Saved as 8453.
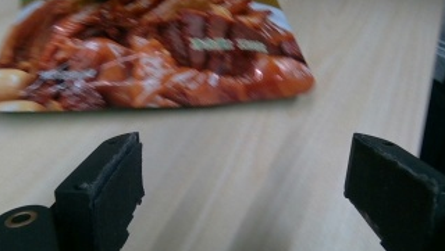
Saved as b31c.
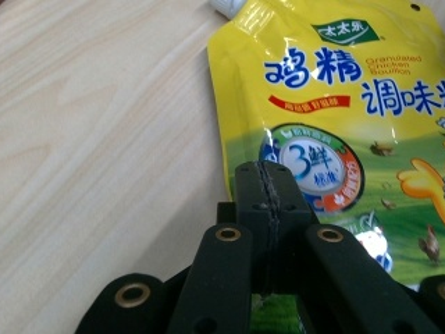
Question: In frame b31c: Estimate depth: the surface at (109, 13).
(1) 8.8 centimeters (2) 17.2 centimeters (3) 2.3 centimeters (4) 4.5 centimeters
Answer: (2)

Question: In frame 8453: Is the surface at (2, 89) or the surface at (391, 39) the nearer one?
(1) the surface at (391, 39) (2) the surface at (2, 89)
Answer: (2)

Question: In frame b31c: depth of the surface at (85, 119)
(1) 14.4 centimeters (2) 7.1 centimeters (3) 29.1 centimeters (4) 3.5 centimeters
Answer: (1)

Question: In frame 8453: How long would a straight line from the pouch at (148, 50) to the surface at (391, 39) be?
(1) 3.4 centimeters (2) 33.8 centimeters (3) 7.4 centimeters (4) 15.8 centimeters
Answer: (4)

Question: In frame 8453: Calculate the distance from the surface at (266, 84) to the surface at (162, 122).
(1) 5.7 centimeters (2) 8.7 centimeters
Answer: (1)

